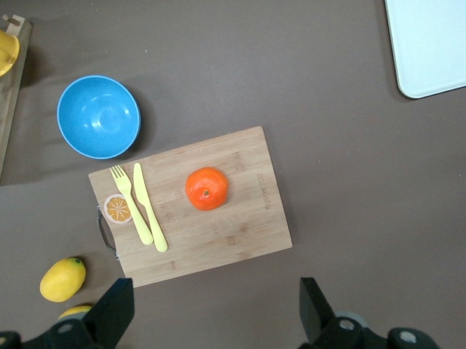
How wide is the orange near (206, 188) from the gripper's point of view?
Answer: approximately 0.073 m
How far apart, point to point, are the rectangular wooden cutting board near (246, 228) and the orange near (206, 188)?
Answer: approximately 0.123 m
Looking at this photo, what's the depth of the rectangular wooden cutting board?
Answer: approximately 0.535 m
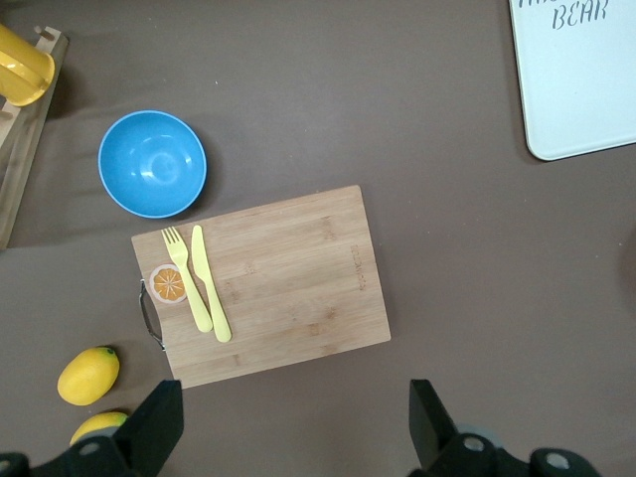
How far apart, point to point, are the rectangular wooden cutting board near (292, 262) and the orange near (166, 287)?
Answer: approximately 0.183 m
Looking at this photo, what's the depth of the orange near (166, 287)?
Answer: approximately 0.547 m
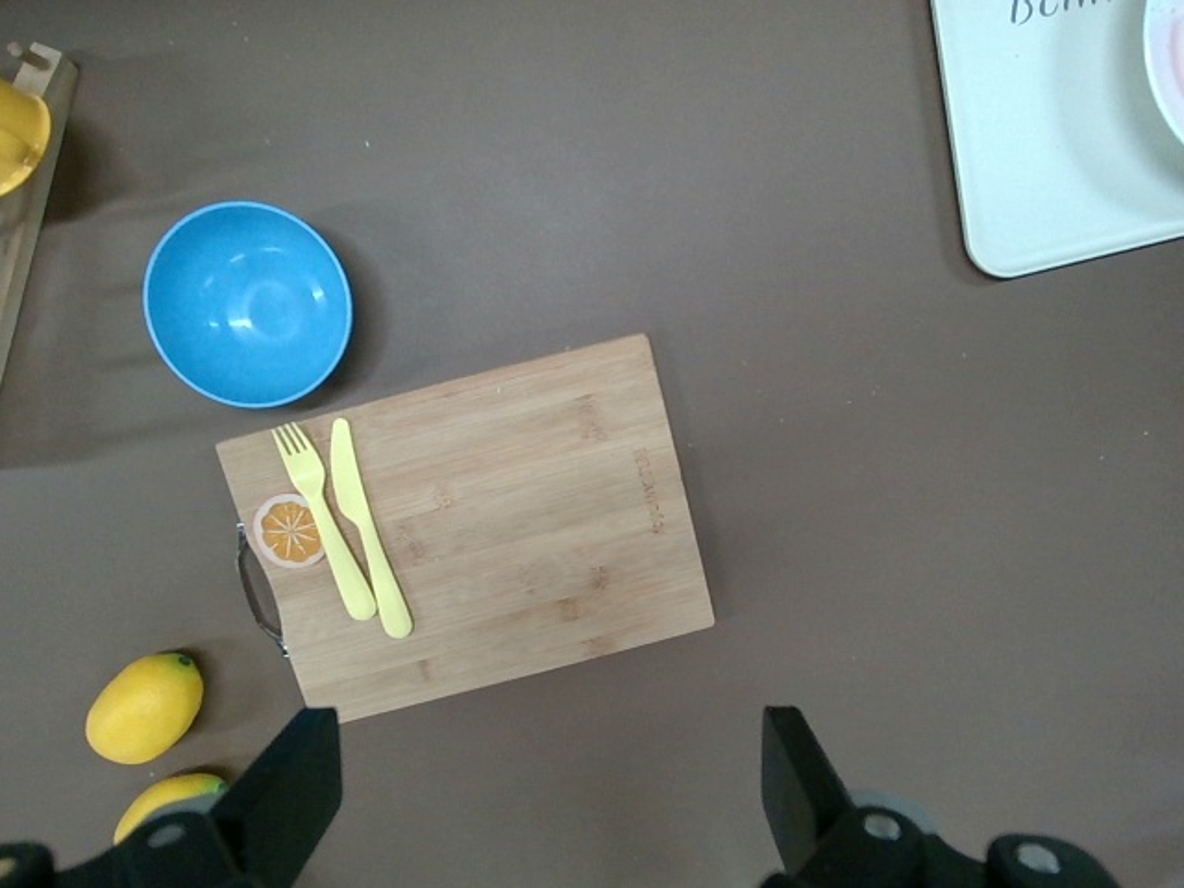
How far apart, point to point, are the rectangular wooden cutting board near (524, 485) and the orange near (285, 531)?
Answer: approximately 0.182 m
Looking at this photo, what's the depth of the orange near (285, 531)?
Answer: approximately 0.537 m
